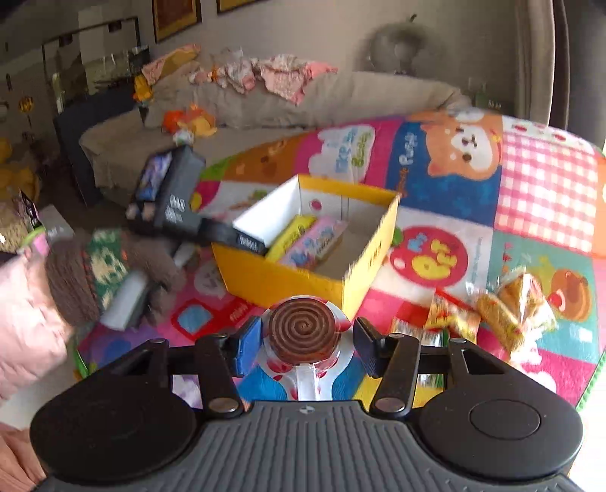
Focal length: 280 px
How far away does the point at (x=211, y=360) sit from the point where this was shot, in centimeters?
I'd say 7.6 centimeters.
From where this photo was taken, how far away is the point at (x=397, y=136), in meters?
0.469 meters or so.
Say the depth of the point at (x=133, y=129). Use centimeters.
It's about 175.5 centimeters away.
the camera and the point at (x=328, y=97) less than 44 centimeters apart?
No
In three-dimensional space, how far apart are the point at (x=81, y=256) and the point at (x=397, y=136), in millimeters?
Estimated: 508 millimeters.
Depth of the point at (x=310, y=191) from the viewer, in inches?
16.9 inches or so.
